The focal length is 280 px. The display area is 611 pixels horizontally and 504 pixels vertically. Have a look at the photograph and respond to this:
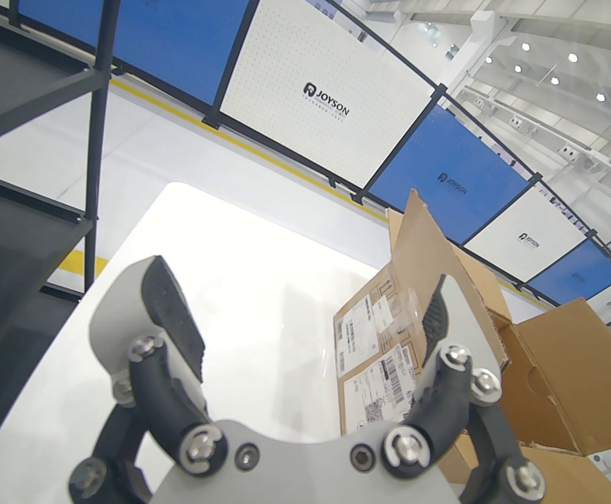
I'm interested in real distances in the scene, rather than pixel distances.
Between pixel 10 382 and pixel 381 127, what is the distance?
2.605m

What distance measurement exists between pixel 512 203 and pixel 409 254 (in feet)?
10.775

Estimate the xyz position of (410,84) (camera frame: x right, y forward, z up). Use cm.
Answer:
(81.5, 215.1, 130.9)

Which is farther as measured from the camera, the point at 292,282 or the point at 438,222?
the point at 438,222

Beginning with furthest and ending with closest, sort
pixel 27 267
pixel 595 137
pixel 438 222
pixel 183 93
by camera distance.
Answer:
pixel 595 137, pixel 438 222, pixel 183 93, pixel 27 267

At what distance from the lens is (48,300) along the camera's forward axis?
0.772 m

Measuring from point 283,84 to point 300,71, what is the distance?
0.527ft

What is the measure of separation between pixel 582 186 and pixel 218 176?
18.199 ft

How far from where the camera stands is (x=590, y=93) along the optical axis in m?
4.177

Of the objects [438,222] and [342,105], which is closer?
[342,105]

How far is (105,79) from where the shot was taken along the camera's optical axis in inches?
18.41

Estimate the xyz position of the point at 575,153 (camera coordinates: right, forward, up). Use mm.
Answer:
(4386, 4202, 1609)

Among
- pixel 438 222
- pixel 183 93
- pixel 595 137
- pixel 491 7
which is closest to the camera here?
pixel 183 93

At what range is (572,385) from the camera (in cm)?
37.7

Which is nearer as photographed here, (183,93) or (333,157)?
(183,93)

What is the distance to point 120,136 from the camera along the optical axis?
158.0 centimetres

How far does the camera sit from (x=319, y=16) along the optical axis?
185.6 centimetres

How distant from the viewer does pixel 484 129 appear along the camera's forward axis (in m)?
2.410

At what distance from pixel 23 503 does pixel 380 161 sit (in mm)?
2731

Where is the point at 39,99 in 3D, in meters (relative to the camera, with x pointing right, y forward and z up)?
(-0.342, 0.332, 0.196)

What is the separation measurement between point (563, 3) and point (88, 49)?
6.226 metres

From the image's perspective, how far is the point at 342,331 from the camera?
45.7 centimetres

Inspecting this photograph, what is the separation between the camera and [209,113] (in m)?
2.224
